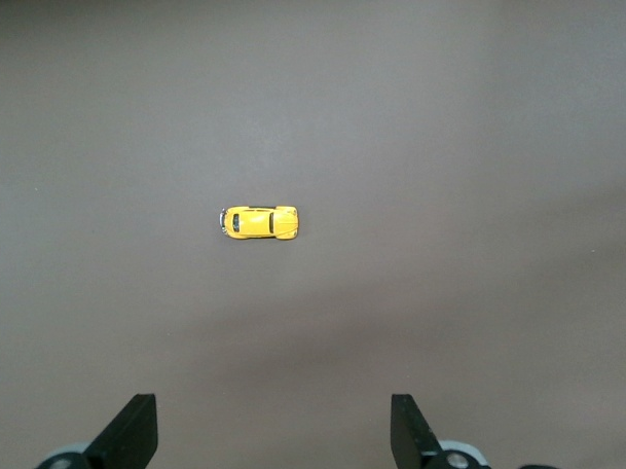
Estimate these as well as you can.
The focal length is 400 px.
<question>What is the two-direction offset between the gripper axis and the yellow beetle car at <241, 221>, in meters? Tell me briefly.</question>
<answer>It's 0.075 meters left and 0.069 meters up.</answer>
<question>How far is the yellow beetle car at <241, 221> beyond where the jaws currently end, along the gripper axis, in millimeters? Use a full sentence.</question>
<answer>Depth-wise, along the approach, the yellow beetle car at <241, 221> lies in front of the fingers by 411 millimeters.</answer>
